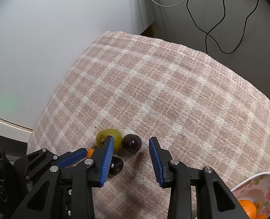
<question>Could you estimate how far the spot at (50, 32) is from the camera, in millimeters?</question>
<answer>160</answer>
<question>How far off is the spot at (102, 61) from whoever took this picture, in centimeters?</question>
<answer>20.8</answer>
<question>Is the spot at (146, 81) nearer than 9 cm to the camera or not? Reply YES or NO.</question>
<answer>NO.</answer>
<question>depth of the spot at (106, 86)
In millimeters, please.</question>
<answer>183</answer>
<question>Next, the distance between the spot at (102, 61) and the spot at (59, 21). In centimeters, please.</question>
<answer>14.8</answer>
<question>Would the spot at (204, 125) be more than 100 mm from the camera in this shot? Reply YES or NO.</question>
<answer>YES.</answer>
